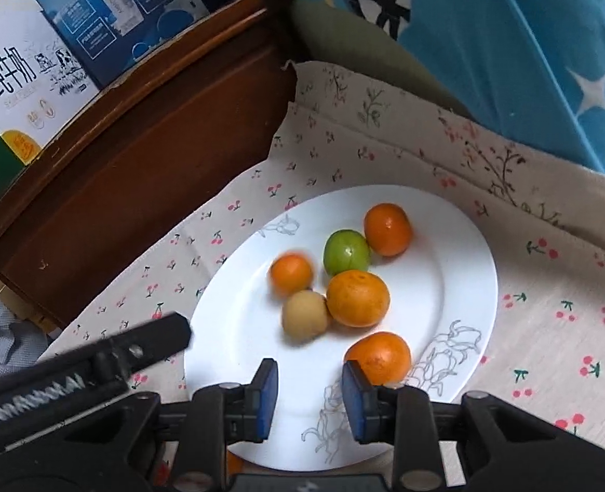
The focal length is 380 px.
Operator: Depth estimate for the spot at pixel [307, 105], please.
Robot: 35.8 centimetres from the camera.
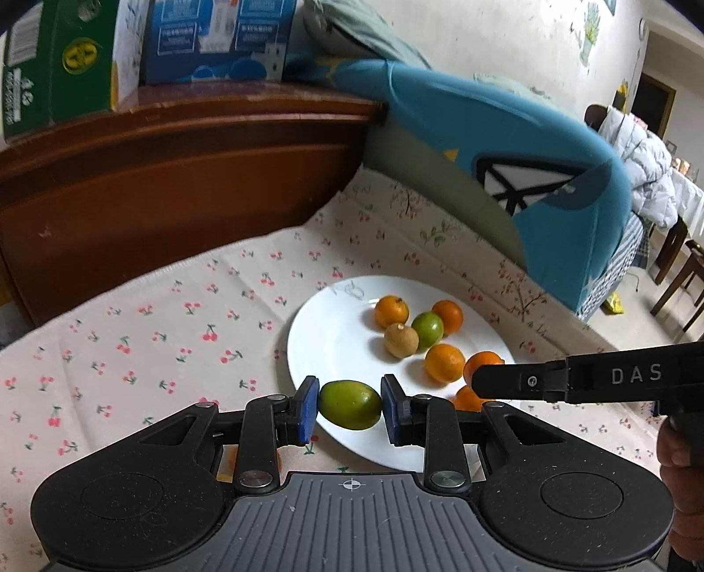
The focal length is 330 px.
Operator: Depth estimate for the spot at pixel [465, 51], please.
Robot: 77.4 centimetres from the camera.
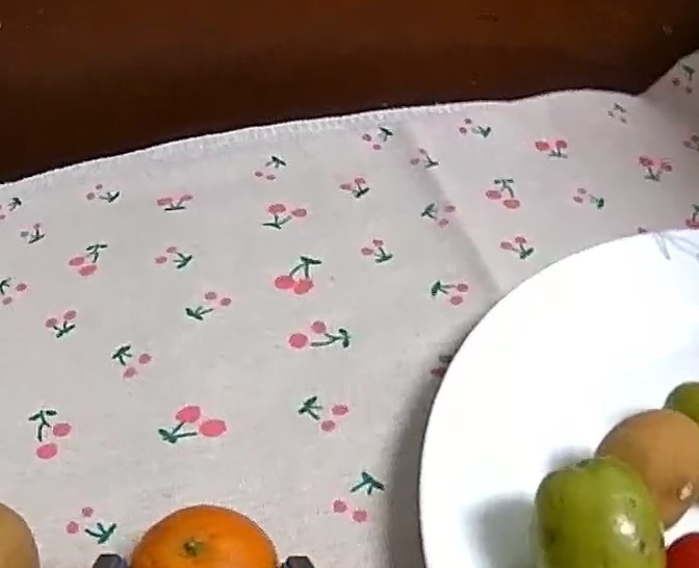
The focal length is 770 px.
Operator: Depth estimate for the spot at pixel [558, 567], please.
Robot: 14.0 centimetres from the camera.
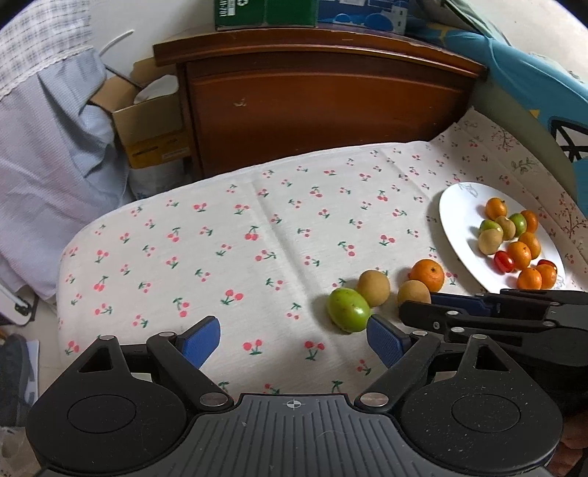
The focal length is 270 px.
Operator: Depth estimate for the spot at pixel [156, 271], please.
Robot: 22.3 centimetres from the camera.
